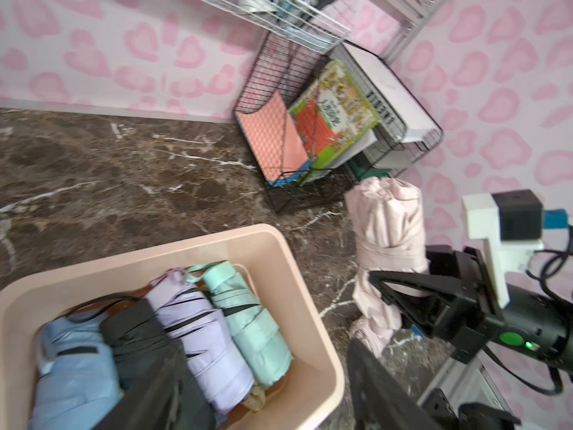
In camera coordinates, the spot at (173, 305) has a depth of 28.2 centimetres.
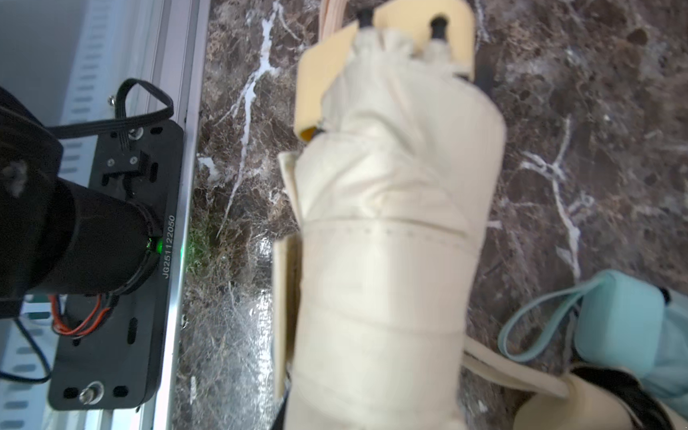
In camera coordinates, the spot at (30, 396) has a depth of 18.9 centimetres.
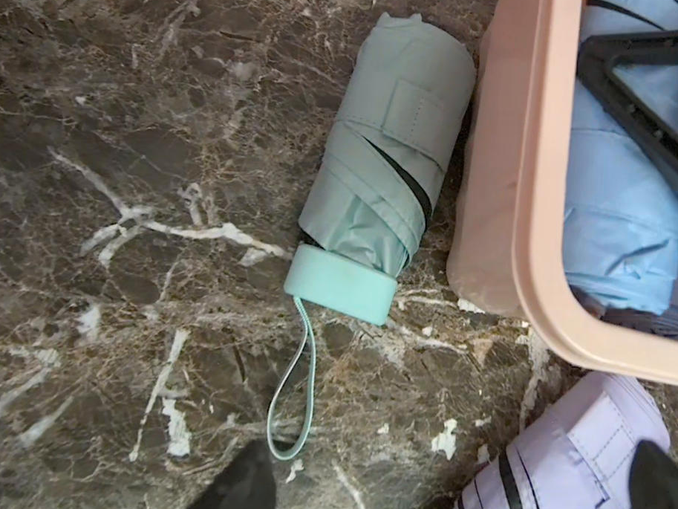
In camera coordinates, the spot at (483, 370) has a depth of 29.2 centimetres.
